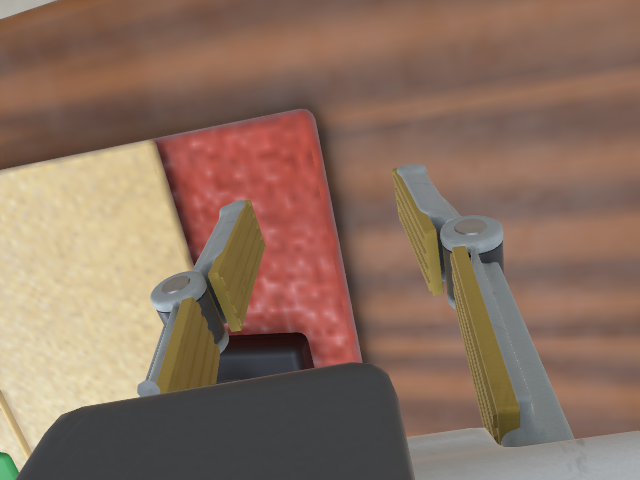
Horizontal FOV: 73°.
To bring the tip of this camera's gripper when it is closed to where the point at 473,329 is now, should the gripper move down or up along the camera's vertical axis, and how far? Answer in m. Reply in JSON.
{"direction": "down", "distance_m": 0.024}

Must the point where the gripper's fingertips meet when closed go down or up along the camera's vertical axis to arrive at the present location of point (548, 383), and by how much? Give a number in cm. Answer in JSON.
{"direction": "down", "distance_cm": 3.2}

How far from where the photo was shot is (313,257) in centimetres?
33.7

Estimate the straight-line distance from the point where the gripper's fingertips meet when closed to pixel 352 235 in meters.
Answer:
0.18

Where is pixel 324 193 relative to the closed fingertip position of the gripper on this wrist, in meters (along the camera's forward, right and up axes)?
(0.148, 0.001, 0.030)

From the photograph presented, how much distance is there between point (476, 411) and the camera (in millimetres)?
379

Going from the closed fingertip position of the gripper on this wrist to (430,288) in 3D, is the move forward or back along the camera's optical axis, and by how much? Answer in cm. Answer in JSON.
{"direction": "back", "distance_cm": 3.4}

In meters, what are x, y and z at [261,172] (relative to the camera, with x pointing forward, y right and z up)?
(0.322, -0.043, 0.050)

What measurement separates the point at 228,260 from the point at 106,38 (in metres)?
0.29

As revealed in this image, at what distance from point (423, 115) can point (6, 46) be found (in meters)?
0.35

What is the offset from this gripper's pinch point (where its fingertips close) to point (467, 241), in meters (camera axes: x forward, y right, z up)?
(-0.055, 0.037, -0.005)

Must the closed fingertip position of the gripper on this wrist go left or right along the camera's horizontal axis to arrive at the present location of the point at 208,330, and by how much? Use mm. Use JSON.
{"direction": "left", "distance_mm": 37}

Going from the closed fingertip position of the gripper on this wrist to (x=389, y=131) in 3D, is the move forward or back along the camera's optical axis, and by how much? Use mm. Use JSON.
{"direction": "forward", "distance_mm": 142}

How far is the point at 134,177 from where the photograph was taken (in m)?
0.33

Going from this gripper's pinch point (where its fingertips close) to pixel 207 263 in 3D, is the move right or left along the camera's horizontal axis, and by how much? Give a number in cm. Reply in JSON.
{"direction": "left", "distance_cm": 3.9}

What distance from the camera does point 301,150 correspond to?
310 millimetres

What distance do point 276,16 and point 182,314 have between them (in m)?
0.26

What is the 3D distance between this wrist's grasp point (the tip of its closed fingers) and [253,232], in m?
0.03

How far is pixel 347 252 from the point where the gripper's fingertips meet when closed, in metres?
0.18

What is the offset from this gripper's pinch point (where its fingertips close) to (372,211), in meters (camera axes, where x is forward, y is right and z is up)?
(0.166, 0.038, 0.017)
